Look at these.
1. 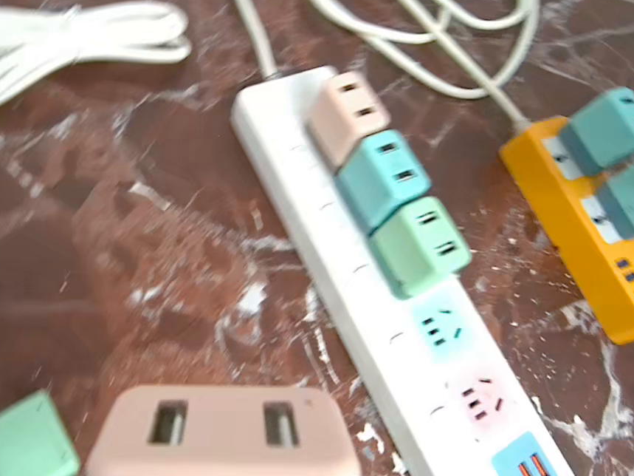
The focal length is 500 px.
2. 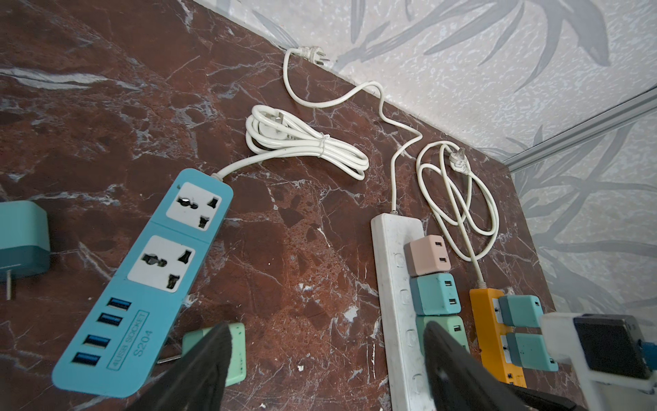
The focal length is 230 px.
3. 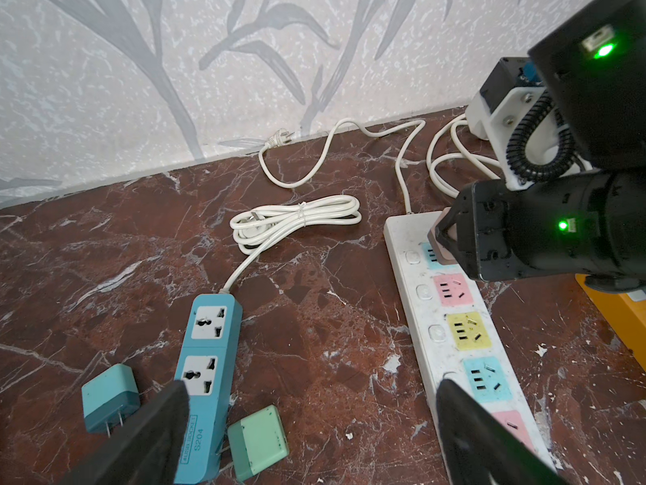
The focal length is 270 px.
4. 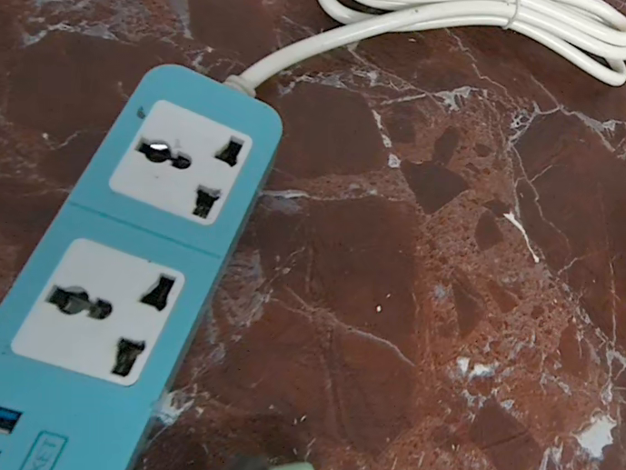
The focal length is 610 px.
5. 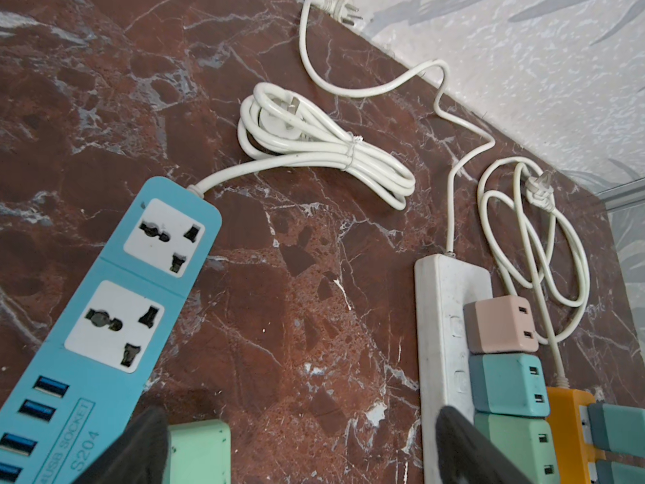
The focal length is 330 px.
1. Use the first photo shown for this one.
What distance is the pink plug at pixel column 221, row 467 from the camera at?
72 mm.
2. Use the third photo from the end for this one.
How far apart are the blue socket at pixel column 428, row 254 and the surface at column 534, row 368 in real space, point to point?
148 mm.
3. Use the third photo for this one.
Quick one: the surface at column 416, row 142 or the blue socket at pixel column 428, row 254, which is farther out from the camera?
The surface at column 416, row 142.
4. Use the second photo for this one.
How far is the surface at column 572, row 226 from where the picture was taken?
570 mm.
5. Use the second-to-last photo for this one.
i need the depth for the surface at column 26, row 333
220 mm.
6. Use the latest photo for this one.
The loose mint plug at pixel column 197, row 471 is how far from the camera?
166 mm.
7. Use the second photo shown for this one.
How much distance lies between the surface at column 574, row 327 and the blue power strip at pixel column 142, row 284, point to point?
314 mm.
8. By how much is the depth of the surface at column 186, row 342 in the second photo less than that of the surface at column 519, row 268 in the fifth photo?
264 mm.
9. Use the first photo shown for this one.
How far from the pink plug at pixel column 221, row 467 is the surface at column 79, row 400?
221 mm.
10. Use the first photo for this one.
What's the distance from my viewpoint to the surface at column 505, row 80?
475 mm.
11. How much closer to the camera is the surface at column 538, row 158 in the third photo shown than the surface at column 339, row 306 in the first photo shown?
126 mm.
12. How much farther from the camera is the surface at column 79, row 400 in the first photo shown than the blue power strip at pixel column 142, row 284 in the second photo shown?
83 mm.
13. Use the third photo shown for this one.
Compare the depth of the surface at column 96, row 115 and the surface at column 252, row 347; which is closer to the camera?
The surface at column 252, row 347.
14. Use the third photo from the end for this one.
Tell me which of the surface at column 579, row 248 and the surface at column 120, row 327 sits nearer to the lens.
The surface at column 579, row 248.
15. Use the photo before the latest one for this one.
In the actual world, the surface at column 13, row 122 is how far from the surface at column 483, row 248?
184 mm.
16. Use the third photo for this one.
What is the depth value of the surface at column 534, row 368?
290 mm.
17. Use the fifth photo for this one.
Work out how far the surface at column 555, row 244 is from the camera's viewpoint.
510 mm.
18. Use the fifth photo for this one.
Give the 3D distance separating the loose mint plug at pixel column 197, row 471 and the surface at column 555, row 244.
543 mm.
